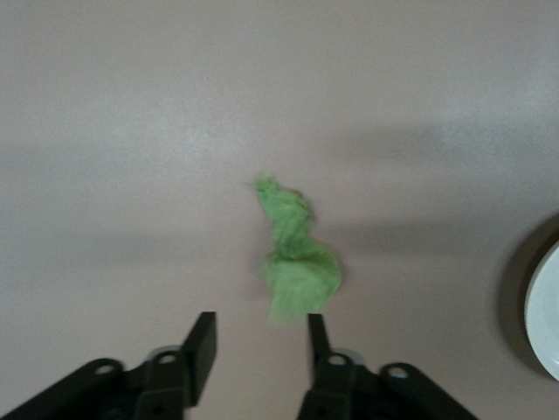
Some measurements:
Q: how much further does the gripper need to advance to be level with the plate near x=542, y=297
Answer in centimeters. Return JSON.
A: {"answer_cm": 16.3}
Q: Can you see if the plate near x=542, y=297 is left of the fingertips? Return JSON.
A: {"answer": false}
